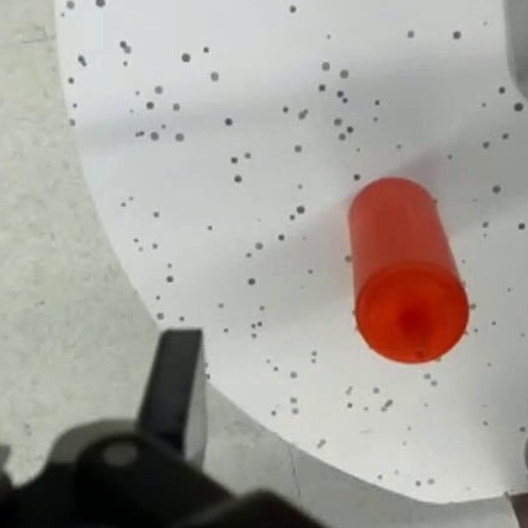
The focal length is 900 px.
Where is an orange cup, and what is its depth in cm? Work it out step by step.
Position in the image: (412, 303)
Edges: (353, 273), (455, 266)
Apparent size = √((455 - 353)² + (273 - 266)²) = 102 px
Physical size ≈ 3.1 cm
Depth = focal length × physical size / apparent size = 900 × 3.1 / 102 = 27.4 cm
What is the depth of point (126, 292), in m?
0.991
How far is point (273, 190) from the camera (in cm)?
34.6
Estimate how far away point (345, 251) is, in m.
0.356
